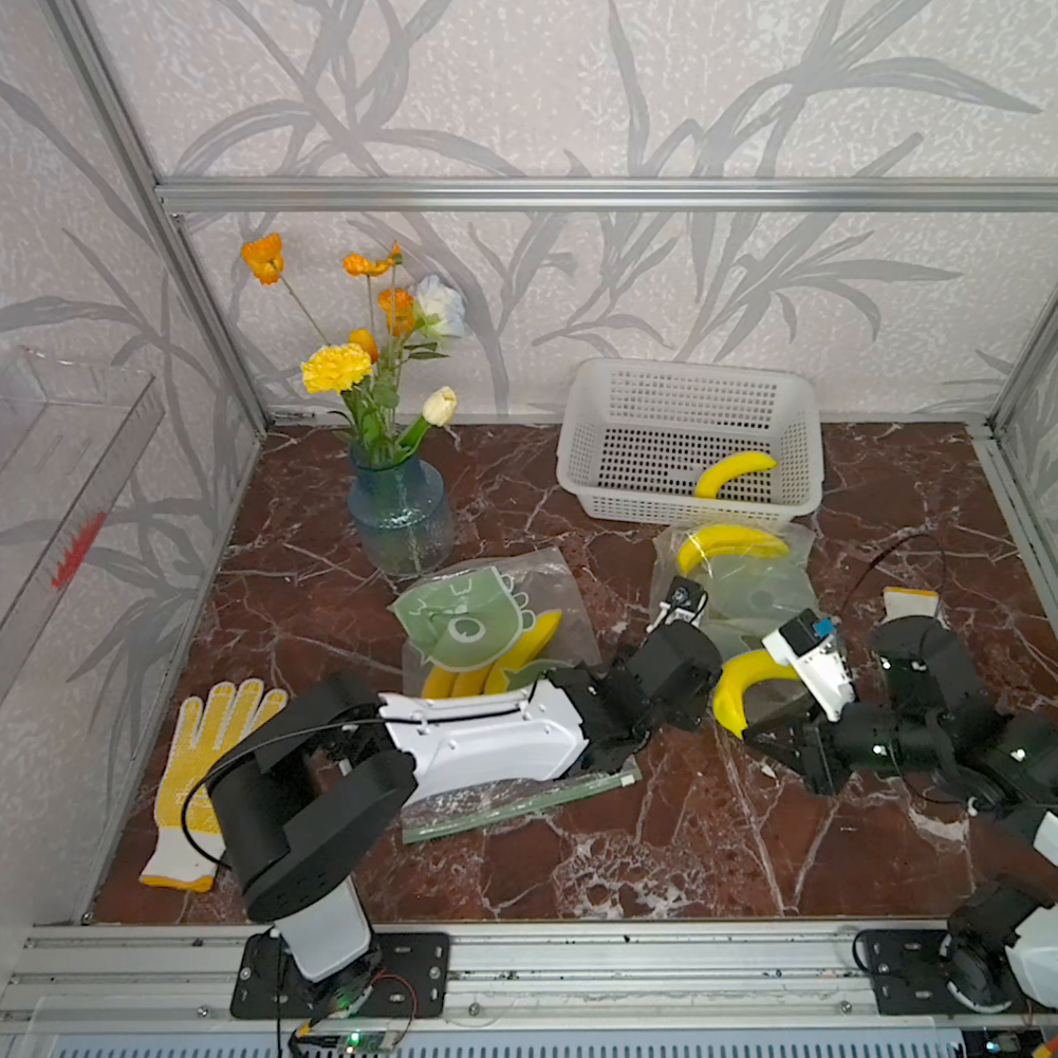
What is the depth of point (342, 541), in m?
1.090
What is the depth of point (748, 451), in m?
1.192
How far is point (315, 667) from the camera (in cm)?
96.8
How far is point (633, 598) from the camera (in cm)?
102.7
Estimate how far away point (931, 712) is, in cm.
60.3
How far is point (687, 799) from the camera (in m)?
0.863
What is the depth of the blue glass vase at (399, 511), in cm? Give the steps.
Endpoints: (350, 511), (448, 511)
Actual size ~ 12.1 cm
Size in the image = 448 - 350 = 98 px
Focal length ~ 780 px
Distance = focal length * actual size / size in the image = 780 * 12.1 / 98 = 96.3 cm
